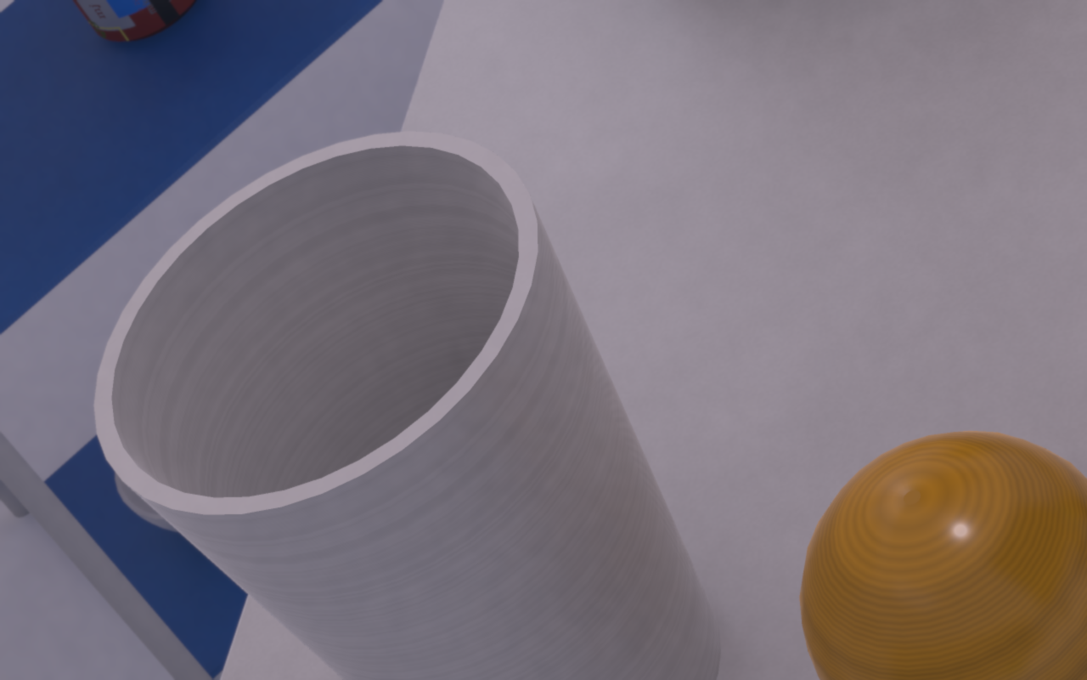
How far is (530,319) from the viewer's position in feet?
1.44

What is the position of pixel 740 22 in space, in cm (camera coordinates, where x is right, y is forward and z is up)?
(3.8, 61.2, 6.2)

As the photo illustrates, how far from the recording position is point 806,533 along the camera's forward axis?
51.7cm

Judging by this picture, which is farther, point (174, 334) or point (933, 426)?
point (933, 426)

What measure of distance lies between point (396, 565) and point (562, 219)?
16.4cm

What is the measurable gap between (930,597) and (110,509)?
5.413 ft

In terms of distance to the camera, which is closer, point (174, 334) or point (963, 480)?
point (963, 480)

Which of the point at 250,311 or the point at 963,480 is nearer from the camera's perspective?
the point at 963,480

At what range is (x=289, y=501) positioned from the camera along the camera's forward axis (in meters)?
0.43

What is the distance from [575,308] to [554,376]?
1.6cm

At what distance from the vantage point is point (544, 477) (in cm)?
44.9

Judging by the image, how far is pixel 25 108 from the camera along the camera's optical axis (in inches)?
73.10

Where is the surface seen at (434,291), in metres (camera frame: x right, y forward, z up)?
(-0.017, 0.493, 0.008)

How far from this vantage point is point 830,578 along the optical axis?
17.65 inches

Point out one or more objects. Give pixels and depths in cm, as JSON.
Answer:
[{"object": "cup", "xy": [347, 359], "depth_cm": 50.0}]

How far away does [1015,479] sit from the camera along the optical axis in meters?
0.44

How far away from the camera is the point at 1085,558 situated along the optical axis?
44.1cm

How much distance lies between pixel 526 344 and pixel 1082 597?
0.280 ft
